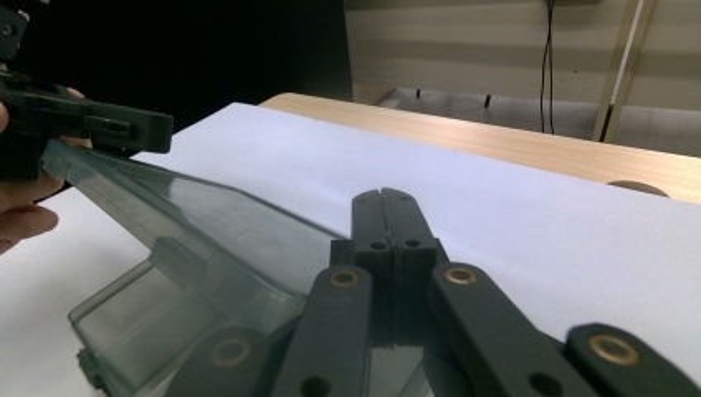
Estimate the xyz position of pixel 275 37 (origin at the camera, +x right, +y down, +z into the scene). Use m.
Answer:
(-0.222, -0.478, 1.064)

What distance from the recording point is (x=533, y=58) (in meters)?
1.284

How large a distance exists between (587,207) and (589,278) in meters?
0.072

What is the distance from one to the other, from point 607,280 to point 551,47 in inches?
50.75

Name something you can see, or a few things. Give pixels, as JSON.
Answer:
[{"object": "lid", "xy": [205, 224]}]

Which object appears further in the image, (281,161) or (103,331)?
(281,161)

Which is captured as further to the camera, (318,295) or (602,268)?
(602,268)

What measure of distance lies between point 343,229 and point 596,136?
1.414m

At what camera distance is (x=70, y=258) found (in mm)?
334

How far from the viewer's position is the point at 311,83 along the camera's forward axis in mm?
1223

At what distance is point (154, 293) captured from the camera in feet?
0.753

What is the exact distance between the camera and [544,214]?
0.274m

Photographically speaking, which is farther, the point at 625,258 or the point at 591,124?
the point at 591,124

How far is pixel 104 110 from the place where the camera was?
20.4 cm

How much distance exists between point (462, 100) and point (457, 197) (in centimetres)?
189.1

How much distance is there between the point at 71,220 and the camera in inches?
15.18

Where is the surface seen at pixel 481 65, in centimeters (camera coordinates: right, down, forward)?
(51.4, -51.6, 139.4)

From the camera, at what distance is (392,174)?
35.2cm
